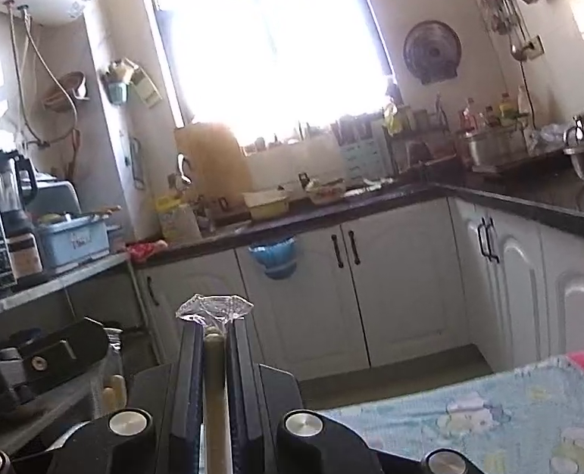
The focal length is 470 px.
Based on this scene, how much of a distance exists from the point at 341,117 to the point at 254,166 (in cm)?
49.5

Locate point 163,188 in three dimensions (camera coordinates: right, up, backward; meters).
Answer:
(-0.652, 0.249, -2.296)

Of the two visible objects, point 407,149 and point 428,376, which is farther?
point 407,149

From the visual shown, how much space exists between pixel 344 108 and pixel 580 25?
1.265 metres

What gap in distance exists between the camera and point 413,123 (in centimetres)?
206.6

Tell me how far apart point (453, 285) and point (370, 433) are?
1.258 m

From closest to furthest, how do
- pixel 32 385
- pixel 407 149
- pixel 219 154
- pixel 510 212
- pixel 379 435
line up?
pixel 32 385, pixel 379 435, pixel 510 212, pixel 407 149, pixel 219 154

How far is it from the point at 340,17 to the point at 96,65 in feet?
4.116

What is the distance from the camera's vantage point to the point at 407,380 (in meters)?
1.677

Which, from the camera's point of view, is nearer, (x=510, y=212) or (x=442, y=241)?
(x=510, y=212)

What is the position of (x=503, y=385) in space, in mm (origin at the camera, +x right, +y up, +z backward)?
(282, -192, -545)

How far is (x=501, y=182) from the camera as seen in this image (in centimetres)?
112.3

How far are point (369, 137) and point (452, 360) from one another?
3.567 feet

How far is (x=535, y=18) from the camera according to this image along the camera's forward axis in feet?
4.864

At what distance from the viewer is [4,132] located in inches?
64.99

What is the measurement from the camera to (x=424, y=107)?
209.2 centimetres

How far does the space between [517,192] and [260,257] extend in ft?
3.180

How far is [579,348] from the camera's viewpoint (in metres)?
0.709

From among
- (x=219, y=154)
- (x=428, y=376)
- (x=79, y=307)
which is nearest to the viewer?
(x=428, y=376)

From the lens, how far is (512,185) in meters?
1.044

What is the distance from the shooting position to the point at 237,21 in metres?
2.275

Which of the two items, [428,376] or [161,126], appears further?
[161,126]

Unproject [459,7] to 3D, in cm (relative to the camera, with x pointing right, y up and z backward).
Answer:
(87.1, 110.4, -200.4)
